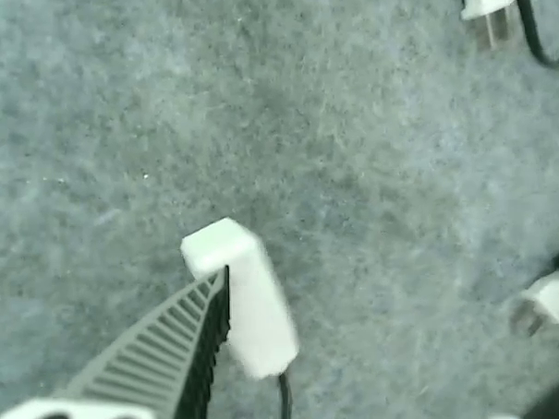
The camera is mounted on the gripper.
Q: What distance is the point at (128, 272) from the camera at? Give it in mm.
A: Its depth is about 135 millimetres.
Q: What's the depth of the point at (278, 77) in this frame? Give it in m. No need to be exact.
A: It's about 0.15 metres away.
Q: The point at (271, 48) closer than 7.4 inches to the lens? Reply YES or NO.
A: YES
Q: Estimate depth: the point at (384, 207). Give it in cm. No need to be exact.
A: Roughly 18 centimetres.
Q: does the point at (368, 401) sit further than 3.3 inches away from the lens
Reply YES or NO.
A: YES
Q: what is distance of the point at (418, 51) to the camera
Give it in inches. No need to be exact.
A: 7 inches or so.
